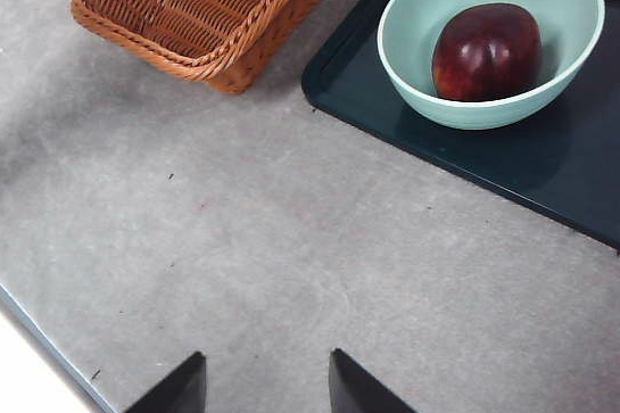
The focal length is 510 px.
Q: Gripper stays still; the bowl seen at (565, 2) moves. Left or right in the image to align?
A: left
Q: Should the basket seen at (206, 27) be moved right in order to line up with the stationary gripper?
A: yep
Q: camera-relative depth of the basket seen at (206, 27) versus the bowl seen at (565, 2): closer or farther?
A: farther
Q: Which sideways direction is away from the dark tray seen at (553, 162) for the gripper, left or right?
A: left
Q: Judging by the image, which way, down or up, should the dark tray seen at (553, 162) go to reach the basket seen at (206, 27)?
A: up
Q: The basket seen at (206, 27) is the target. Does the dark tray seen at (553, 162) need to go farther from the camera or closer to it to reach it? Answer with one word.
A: farther
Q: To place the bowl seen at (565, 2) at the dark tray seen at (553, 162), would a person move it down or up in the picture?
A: down
